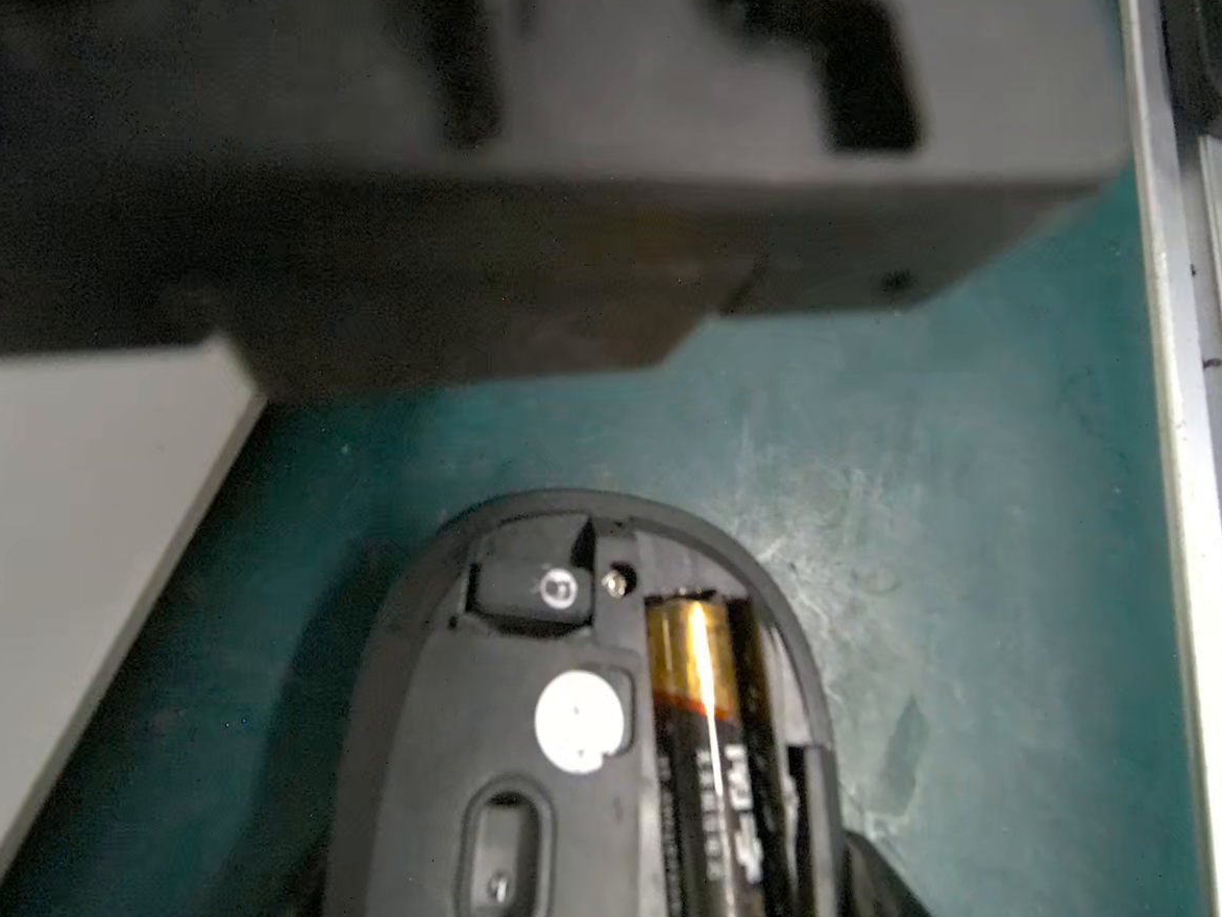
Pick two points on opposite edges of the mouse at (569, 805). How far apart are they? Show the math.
True span ~ 5.3 cm
Edge pixels: (336, 805), (838, 805)
Span in the image = 838 - 336 = 502 px
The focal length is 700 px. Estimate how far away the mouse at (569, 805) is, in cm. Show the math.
Depth = focal length * true span / span in the image = 700 * 5.3 / 502 = 7.4 cm
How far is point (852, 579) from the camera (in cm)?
12.6
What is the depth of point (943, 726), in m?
0.12
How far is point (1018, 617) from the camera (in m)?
0.13
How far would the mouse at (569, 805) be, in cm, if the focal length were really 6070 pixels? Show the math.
Depth = focal length * true span / span in the image = 6070 * 5.3 / 502 = 64.1 cm
